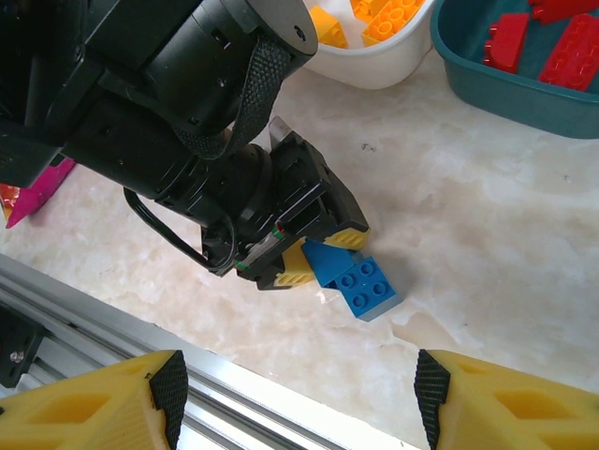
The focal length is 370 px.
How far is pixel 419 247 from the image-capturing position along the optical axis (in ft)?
0.932

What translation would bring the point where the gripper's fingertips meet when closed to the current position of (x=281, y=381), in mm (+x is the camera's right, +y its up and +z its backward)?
(-15, -87, -202)

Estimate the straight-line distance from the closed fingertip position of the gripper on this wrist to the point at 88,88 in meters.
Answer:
0.119

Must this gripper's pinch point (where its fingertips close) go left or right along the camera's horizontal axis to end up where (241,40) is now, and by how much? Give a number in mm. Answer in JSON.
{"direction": "left", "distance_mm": 20}

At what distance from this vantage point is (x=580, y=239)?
24.5 centimetres

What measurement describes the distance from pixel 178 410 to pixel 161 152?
0.118 m

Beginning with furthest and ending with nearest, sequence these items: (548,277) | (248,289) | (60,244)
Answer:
(60,244)
(248,289)
(548,277)

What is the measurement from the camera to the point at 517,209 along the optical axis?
266 mm

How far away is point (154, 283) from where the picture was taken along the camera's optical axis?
375 mm

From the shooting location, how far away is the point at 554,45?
288 mm

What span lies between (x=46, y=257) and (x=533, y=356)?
517 mm

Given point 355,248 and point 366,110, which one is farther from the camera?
point 366,110

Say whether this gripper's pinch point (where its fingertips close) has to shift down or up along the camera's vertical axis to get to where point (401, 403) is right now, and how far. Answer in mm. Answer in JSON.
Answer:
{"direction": "down", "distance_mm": 87}

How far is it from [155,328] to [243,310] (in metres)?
0.099

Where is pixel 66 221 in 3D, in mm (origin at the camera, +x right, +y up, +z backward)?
(-293, 9, -459)

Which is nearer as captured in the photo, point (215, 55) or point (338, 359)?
point (215, 55)

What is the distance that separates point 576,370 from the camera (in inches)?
8.87

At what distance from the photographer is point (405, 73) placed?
32.3 cm

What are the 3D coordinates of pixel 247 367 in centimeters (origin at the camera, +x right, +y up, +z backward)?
(-4.4, -11.7, -30.9)

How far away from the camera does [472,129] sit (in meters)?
0.296

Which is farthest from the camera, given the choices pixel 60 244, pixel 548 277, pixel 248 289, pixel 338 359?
pixel 60 244

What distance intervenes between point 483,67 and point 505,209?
0.330ft

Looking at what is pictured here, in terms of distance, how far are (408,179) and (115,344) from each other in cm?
33.1

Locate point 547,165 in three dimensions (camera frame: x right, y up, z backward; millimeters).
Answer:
(181, 46, -266)

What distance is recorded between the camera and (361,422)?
0.863ft

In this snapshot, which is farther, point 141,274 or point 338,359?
point 141,274

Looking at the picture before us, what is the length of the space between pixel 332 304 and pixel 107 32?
235mm
